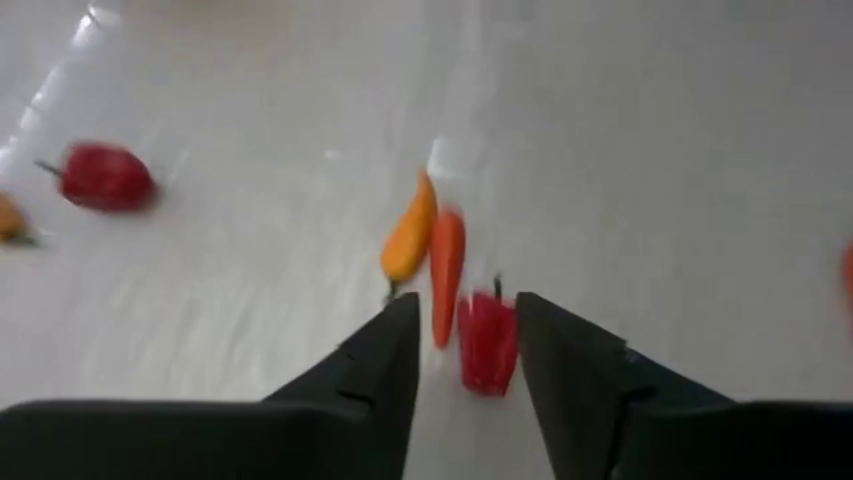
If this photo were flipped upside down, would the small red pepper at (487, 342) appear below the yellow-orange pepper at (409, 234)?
No
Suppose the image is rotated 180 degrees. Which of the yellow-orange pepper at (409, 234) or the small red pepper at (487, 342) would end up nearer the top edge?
The small red pepper
